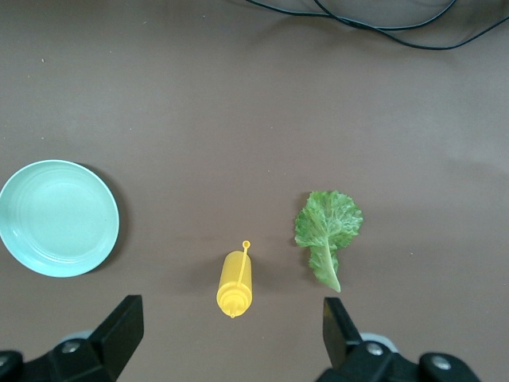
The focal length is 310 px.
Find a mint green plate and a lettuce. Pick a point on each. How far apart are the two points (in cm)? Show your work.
Mint green plate: at (59, 211), depth ≈ 52.4 cm
Lettuce: at (329, 220), depth ≈ 53.3 cm
Difference in the image plane ≈ 46.6 cm
Depth difference = 53.3 − 52.4 = 0.9 cm
Total distance = √(difference in the image plane² + depth difference²) = √(46.6² + 0.9²) = 46.6 cm
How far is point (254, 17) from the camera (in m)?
0.50
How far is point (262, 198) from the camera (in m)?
0.54
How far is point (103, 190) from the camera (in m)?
0.51
